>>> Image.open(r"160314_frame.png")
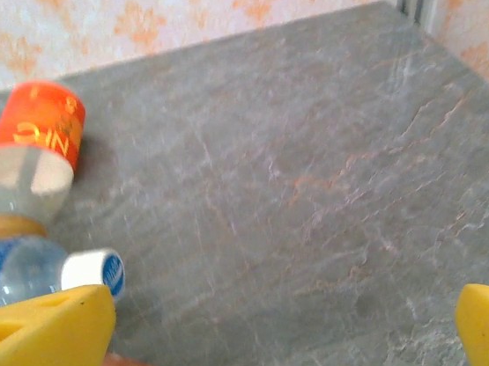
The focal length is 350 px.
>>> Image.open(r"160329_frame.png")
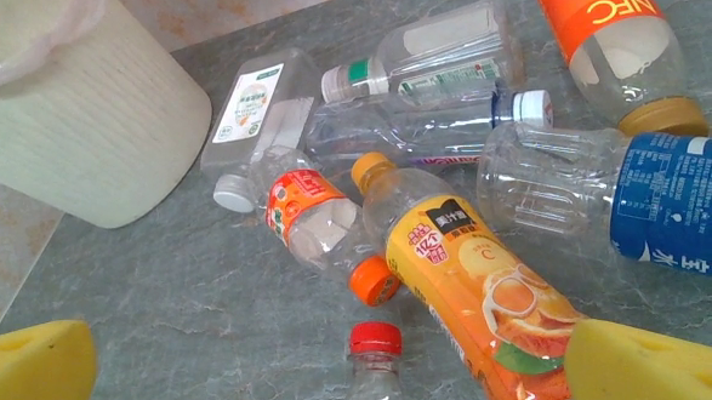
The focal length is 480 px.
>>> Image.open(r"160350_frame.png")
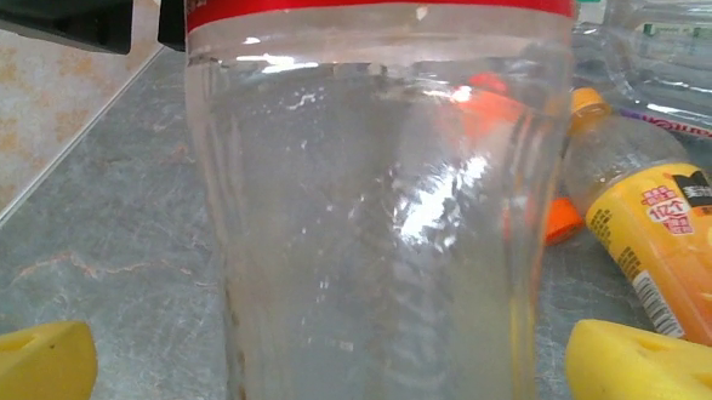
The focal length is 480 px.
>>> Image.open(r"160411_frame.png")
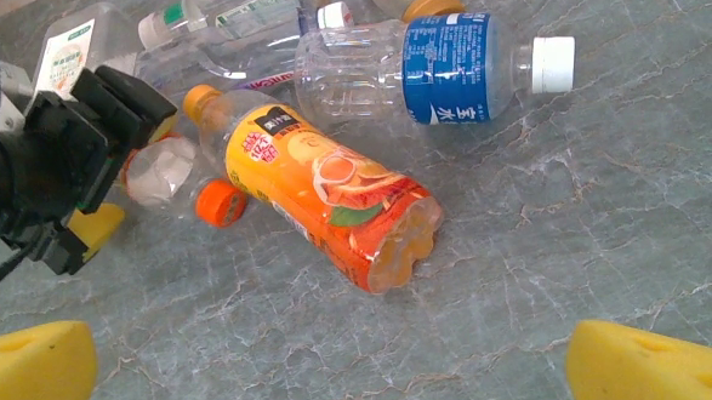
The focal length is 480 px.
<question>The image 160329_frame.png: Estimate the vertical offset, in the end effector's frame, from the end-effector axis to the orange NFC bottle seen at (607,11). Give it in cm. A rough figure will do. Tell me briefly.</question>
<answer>3 cm up.</answer>
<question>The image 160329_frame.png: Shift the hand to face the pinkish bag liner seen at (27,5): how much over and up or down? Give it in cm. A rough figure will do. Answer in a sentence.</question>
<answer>Shift 25 cm to the left and 2 cm up.</answer>
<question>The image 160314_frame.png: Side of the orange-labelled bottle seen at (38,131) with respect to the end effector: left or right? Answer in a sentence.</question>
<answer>That's left.</answer>
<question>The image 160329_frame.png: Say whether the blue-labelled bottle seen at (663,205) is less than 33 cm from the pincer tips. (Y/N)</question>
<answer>Y</answer>
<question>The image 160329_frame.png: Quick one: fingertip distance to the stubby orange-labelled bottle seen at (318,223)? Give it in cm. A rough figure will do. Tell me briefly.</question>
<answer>Around 23 cm, I'd say.</answer>
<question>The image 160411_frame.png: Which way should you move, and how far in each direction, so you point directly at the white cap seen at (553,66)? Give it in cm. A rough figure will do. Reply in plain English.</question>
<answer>Needs 12 cm to the right and 1 cm up to point at the white cap seen at (553,66).</answer>
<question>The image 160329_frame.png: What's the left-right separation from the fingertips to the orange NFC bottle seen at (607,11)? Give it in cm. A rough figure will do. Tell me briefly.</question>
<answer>About 17 cm to the right, I think.</answer>
